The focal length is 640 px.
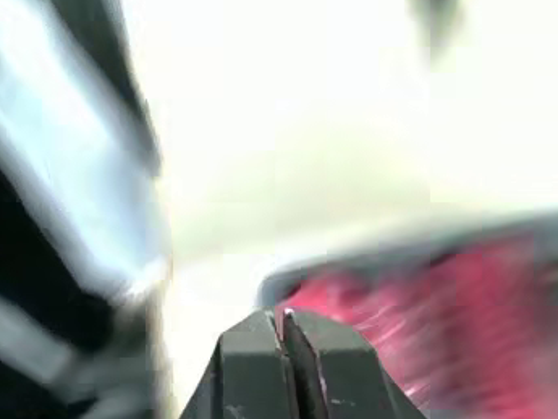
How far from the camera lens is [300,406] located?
0.225ft

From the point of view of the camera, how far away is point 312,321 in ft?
0.271

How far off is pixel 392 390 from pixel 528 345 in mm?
133

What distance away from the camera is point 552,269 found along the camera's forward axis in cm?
19.8

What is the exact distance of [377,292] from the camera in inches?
8.08

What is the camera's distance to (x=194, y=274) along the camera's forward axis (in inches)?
9.81

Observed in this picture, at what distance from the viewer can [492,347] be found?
0.611 feet

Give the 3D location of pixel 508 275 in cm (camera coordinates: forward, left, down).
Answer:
(19.9, -7.0, 2.1)

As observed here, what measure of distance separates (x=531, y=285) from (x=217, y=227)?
4.74 inches

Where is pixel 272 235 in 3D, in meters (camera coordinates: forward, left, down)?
(0.248, 0.003, 0.010)

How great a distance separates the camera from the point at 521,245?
0.663 ft

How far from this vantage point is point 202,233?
26.0cm

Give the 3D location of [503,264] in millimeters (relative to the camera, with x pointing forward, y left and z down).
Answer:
(201, -69, 17)

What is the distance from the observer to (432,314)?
19.7cm

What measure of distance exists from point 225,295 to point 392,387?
17.3 centimetres
